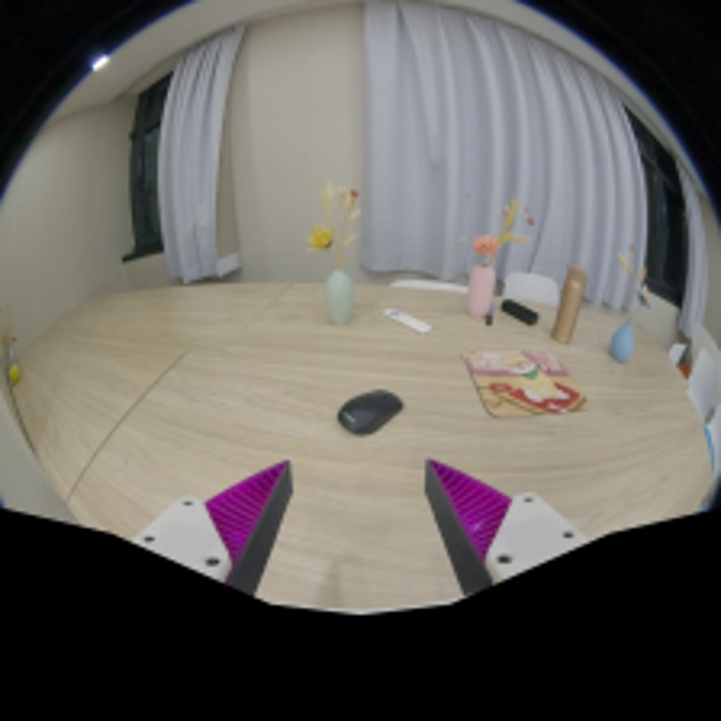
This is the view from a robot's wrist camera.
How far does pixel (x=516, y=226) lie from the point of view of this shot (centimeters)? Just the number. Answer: 102.9
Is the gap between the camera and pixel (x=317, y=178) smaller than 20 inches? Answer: no
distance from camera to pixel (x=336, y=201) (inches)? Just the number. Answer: 45.5
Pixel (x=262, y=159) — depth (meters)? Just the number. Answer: 1.042
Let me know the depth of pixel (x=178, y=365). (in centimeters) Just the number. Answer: 54.4
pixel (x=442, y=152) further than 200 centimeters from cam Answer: no
